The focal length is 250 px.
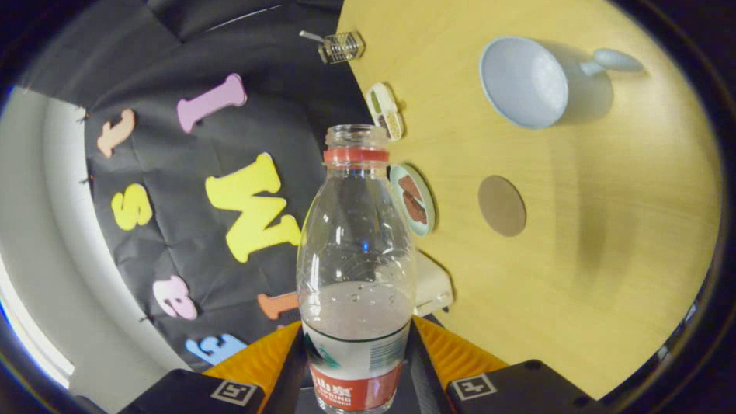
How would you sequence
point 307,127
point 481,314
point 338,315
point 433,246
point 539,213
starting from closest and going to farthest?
point 338,315
point 539,213
point 481,314
point 433,246
point 307,127

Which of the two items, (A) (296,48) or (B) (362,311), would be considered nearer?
(B) (362,311)

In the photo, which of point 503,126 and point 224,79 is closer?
point 503,126

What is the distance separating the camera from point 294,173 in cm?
80.0

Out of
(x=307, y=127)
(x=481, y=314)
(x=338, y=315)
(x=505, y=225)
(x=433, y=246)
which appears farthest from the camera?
(x=307, y=127)

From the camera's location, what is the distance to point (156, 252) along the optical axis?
0.698 m

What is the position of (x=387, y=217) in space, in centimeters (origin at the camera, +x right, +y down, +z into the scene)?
(0.8, 0.5, 10.6)

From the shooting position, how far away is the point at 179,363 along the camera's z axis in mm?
712

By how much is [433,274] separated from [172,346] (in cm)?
122.4

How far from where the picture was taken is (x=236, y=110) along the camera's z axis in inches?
27.89

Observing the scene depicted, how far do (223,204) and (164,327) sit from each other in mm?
760

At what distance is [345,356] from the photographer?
97mm

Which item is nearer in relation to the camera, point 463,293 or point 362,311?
point 362,311

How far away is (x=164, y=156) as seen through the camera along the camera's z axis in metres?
0.652

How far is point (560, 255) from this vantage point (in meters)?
0.222

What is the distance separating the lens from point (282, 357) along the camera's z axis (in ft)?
0.292

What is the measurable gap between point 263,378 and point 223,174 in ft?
2.743

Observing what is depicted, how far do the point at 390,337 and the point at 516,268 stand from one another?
306mm

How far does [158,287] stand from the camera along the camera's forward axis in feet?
2.279

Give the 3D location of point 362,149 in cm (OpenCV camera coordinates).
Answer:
(-0.2, -2.8, 10.5)

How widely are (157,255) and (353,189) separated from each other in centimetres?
103.3

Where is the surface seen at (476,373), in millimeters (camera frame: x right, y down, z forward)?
(48, 79, 74)

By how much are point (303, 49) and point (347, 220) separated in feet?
3.091
